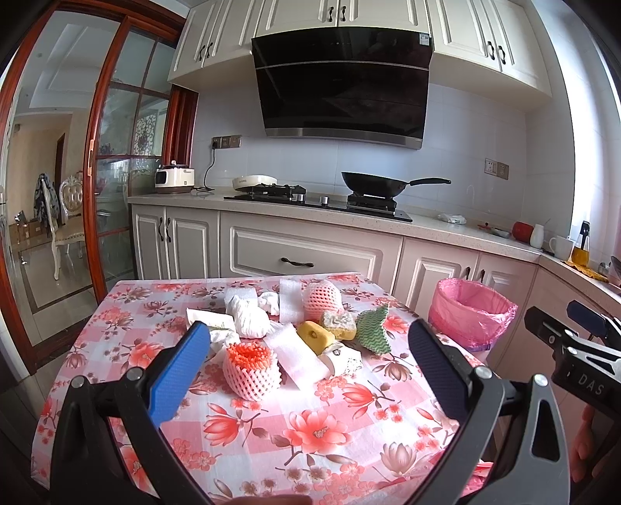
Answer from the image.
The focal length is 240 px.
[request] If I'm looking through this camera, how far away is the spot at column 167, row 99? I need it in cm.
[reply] 131.3
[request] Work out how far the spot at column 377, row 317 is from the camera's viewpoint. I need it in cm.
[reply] 43.5
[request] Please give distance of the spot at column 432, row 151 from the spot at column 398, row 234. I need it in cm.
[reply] 73.3
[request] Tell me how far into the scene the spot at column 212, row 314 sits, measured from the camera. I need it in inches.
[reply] 15.8
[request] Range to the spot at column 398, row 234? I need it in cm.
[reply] 76.1
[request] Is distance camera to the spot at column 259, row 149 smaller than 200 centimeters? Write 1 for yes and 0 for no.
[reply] 1
